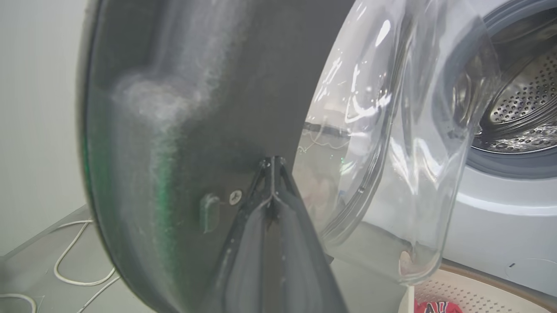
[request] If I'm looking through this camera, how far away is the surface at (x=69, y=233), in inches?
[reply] 29 inches
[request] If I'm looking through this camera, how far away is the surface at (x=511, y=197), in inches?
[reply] 17 inches
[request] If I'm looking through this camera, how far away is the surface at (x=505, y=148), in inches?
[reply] 17 inches
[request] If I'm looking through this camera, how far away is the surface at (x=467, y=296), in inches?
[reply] 17 inches
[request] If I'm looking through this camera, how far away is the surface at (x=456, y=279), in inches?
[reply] 17 inches
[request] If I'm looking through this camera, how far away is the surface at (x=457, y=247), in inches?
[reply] 21 inches
